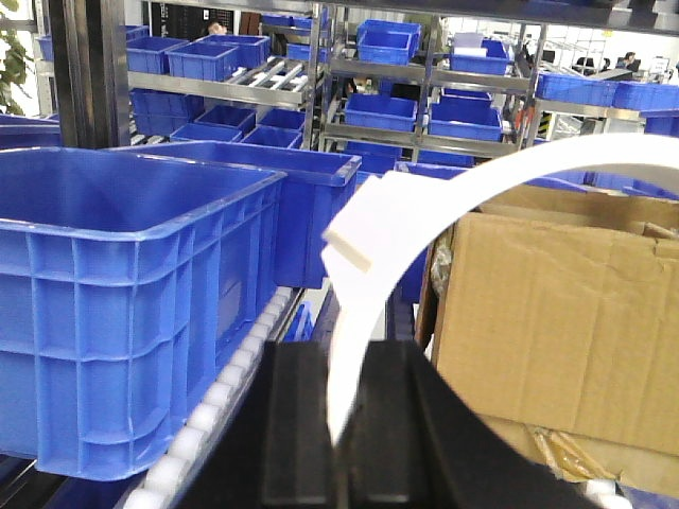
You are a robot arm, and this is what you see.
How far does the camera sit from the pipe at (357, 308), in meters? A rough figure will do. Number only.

0.10

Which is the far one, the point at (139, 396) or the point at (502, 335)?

point at (502, 335)

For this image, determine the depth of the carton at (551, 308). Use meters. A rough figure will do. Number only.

0.40

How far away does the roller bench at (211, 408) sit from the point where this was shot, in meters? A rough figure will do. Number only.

0.46

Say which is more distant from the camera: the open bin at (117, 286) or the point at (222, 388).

point at (222, 388)

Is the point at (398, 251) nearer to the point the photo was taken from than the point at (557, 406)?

Yep

